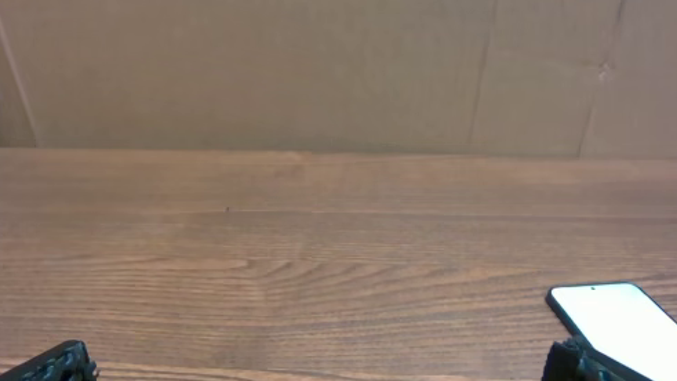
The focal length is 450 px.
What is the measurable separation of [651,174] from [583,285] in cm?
27.5

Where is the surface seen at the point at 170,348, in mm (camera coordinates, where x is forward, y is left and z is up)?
(307, 120, -112)

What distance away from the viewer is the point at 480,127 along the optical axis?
1.989 ft

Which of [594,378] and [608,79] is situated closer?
[594,378]

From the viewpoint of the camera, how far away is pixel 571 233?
44.7 cm

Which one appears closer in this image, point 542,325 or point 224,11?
point 542,325

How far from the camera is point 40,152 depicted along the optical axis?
24.10 inches

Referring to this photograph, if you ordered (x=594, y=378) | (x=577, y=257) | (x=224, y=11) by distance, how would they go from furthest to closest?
(x=224, y=11) > (x=577, y=257) > (x=594, y=378)

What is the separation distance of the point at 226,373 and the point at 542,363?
213mm

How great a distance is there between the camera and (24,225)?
0.445 metres

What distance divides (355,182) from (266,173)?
112 mm

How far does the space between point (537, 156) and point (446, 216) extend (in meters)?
0.219

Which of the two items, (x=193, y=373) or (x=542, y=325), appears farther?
(x=542, y=325)

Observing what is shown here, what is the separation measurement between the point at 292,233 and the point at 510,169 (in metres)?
0.303

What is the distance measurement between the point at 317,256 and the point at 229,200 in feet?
0.471

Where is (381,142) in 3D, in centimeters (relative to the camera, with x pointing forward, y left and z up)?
(62.1, -5.7, 6.4)

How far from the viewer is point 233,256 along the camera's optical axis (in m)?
0.405

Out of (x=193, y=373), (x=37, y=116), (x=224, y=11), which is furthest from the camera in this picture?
(x=37, y=116)

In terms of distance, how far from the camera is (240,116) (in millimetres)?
612

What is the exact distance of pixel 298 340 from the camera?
1.045 feet

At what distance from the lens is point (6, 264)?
1.274 ft

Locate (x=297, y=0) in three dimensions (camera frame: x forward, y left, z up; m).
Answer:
(0.539, 0.050, 0.225)

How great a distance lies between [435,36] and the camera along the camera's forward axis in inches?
21.79
